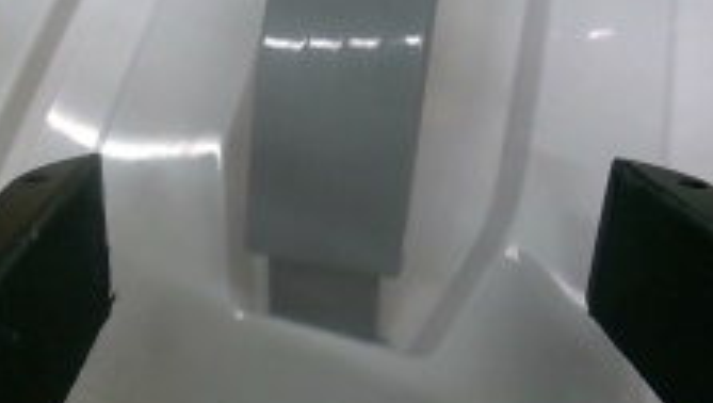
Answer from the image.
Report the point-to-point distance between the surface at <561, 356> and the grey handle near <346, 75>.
5.8 centimeters.
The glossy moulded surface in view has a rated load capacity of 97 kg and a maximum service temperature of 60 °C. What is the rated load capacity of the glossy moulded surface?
The rated load capacity of the glossy moulded surface is 97 kg.
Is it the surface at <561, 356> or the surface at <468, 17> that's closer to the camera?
The surface at <561, 356>.
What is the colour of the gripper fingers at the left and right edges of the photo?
Black
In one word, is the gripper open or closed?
Open
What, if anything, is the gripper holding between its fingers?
The gripper is not holding anything between its fingers.
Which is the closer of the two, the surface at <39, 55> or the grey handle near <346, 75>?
The grey handle near <346, 75>.
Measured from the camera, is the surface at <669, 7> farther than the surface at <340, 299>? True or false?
True.
